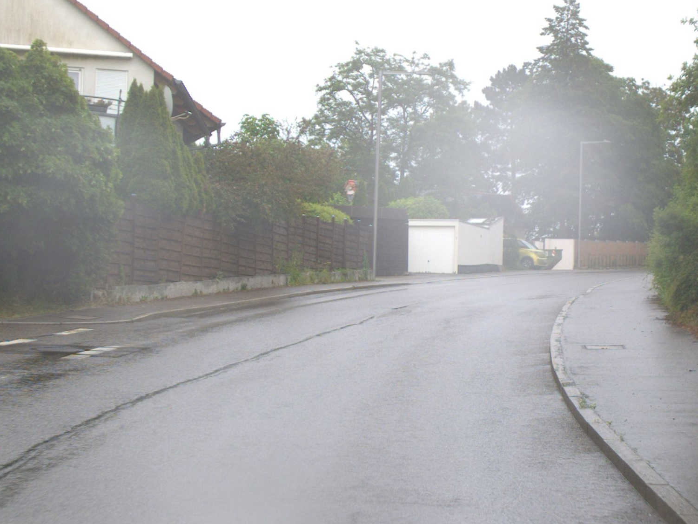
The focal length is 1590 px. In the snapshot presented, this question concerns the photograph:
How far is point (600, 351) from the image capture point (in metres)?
21.6

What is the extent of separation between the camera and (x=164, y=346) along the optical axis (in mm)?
22696

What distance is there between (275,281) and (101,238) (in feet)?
50.6

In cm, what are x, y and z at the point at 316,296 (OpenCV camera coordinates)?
(-87, 91, 4307)

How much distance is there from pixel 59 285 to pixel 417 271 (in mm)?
40014

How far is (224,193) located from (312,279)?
9.67m

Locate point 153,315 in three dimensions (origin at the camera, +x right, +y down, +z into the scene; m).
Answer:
(-3.61, 0.98, 29.38)

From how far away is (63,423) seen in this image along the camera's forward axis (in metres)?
13.2

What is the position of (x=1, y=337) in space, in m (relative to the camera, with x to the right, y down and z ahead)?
(-5.09, 1.10, 23.35)

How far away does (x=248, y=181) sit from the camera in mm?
45507

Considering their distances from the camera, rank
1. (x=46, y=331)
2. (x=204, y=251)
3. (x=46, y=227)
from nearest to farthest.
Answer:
(x=46, y=331)
(x=46, y=227)
(x=204, y=251)

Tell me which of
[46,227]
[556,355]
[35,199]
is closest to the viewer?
[556,355]

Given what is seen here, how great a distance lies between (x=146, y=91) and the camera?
135 ft

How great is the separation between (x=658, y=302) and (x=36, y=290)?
48.0 ft

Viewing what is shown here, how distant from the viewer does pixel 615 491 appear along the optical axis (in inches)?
403

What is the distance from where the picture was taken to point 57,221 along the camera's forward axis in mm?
28720

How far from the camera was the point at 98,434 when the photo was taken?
1277 centimetres

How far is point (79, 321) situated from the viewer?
27145 millimetres

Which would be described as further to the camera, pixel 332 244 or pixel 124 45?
pixel 332 244

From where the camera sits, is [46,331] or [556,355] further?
[46,331]

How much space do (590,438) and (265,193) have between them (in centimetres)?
3071

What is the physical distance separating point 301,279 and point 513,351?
26.2 metres

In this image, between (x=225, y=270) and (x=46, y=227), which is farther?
(x=225, y=270)
